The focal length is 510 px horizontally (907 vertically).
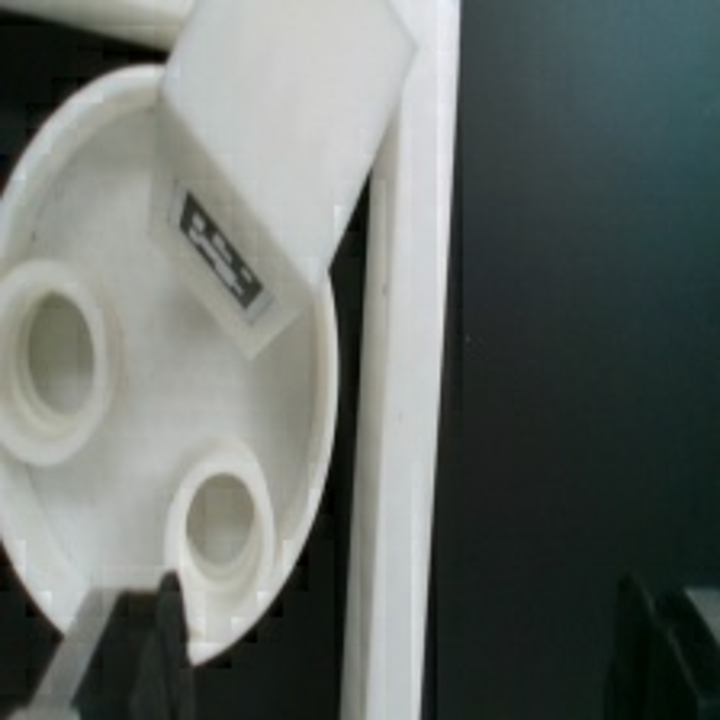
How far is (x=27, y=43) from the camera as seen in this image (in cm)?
15.9

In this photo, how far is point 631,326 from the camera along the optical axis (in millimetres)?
235

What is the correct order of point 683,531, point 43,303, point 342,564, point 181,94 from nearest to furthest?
point 181,94
point 43,303
point 342,564
point 683,531

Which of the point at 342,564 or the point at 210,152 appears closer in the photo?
the point at 210,152

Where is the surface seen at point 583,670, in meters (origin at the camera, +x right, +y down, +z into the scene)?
(0.101, 0.082, 0.236)

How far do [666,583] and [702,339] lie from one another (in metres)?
0.07

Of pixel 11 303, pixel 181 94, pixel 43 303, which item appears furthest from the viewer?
pixel 43 303

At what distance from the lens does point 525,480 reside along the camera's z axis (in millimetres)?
222

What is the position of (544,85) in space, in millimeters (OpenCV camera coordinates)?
(76, -64, 215)

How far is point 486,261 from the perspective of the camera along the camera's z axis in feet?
0.69

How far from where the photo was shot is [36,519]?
0.15 m

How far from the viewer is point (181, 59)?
0.09 metres

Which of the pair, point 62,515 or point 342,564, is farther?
point 342,564

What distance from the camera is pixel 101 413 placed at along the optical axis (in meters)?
0.15

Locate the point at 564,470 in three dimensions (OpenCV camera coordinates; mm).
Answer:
(89, 29, 228)

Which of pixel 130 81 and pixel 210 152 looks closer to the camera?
pixel 210 152

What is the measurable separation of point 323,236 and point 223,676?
12.8 cm

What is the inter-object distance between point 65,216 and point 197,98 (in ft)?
0.29

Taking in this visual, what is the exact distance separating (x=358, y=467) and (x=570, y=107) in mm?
126

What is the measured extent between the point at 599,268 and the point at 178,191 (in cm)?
18.6

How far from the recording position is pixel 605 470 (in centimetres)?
23.4

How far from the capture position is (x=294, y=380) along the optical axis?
17.9 cm

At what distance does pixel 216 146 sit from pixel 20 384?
0.10m
